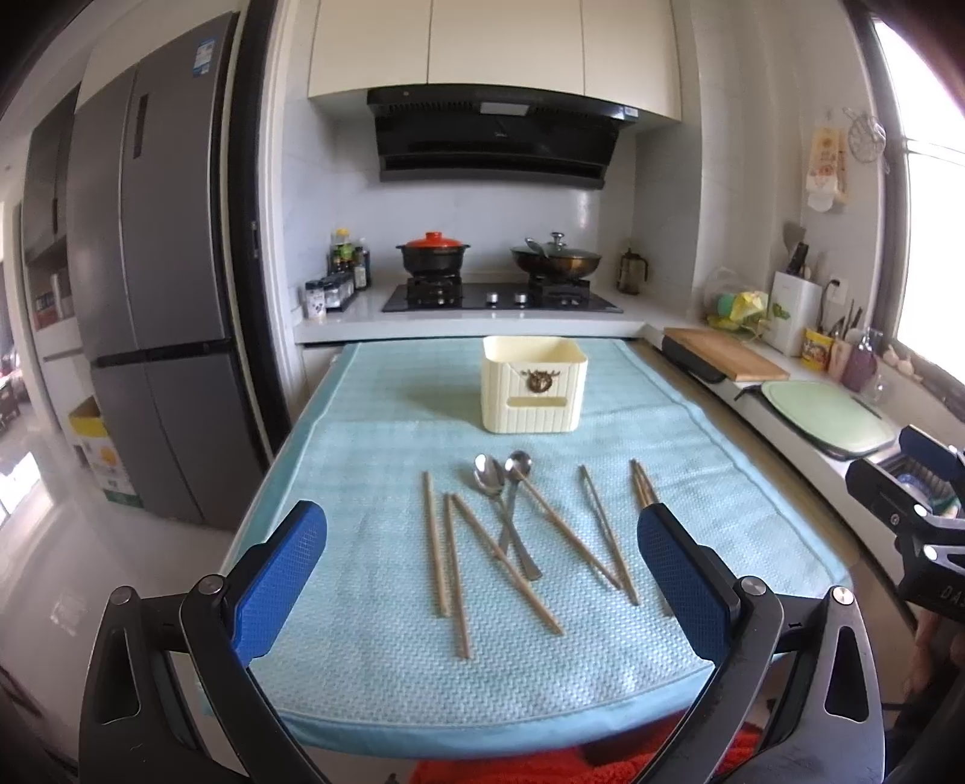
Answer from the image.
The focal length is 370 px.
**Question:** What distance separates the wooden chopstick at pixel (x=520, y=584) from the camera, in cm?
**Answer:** Approximately 34.6 centimetres

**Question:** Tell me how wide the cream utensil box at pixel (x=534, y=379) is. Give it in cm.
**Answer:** Approximately 16.1 centimetres

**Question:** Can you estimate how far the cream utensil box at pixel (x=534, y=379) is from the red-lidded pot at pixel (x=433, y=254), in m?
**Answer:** Approximately 0.741 metres

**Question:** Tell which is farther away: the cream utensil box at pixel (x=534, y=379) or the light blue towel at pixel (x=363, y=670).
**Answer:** The cream utensil box

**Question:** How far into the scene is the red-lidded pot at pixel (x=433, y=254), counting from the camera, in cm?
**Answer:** Approximately 111.8 centimetres

